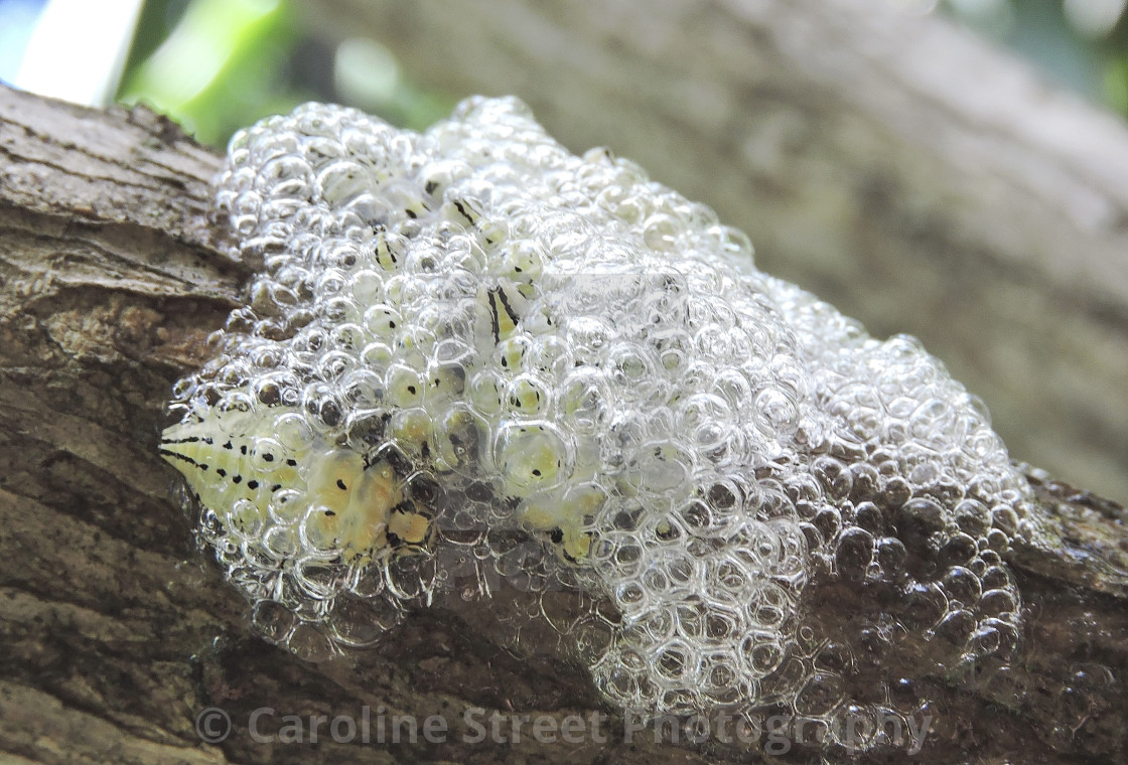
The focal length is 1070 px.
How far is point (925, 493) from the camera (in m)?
0.052
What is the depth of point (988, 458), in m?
0.056
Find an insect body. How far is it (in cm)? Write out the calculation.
Pixel: (293, 485)
Edges: (162, 438), (426, 532)
Size in pixels = √((426 - 162)² + (532 - 438)²) = 280 px
Actual size ≈ 1.2 cm
Distance = focal length · actual size / size in pixels = 1070 · 1.2 / 280 = 4.6 cm
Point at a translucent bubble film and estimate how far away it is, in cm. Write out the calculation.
Pixel: (581, 430)
Edges: (250, 294), (1014, 598)
Size in pixels = √((1014 - 250)² + (598 - 294)²) = 822 px
Actual size ≈ 3.8 cm
Distance = focal length · actual size / size in pixels = 1070 · 3.8 / 822 = 4.9 cm
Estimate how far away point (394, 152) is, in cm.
5.8
